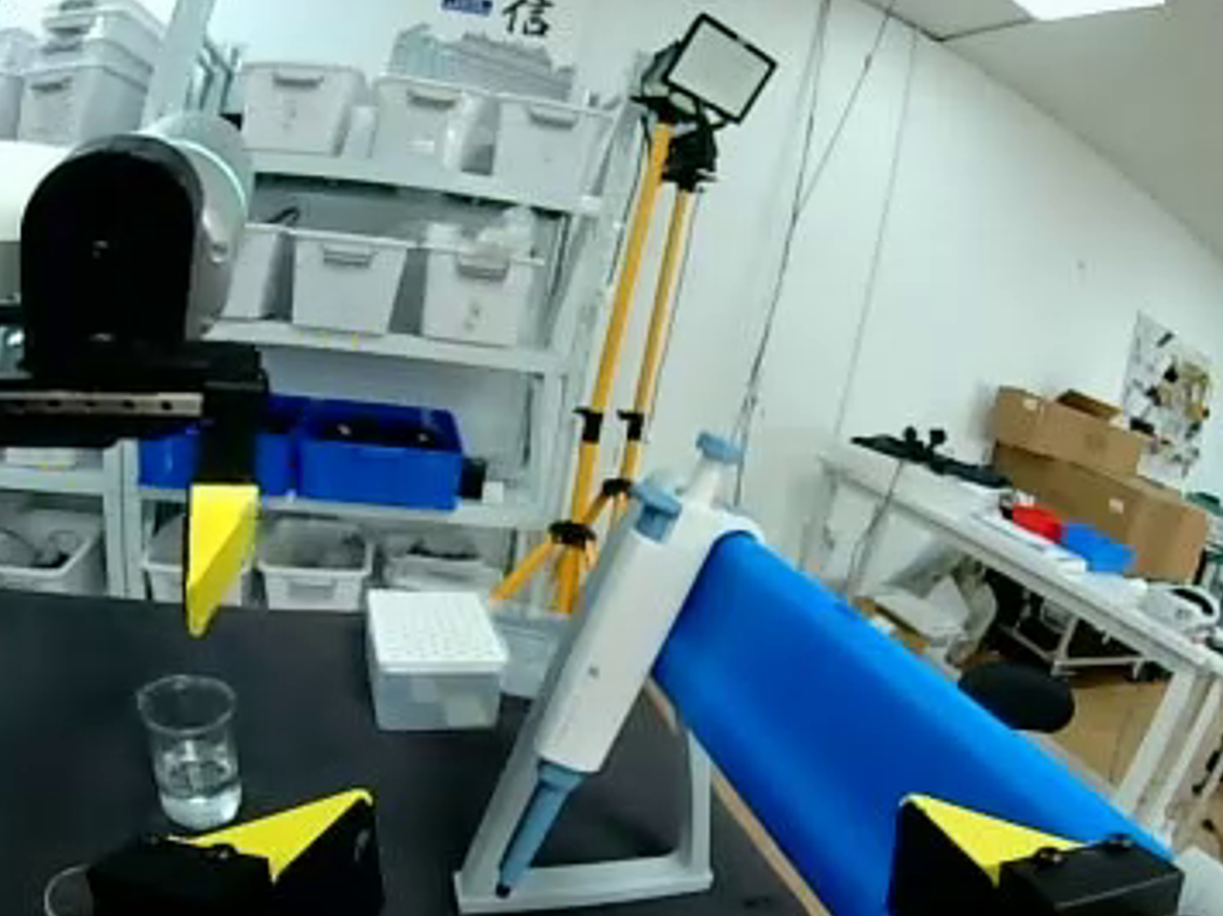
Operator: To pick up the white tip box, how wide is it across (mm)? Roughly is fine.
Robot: 112 mm
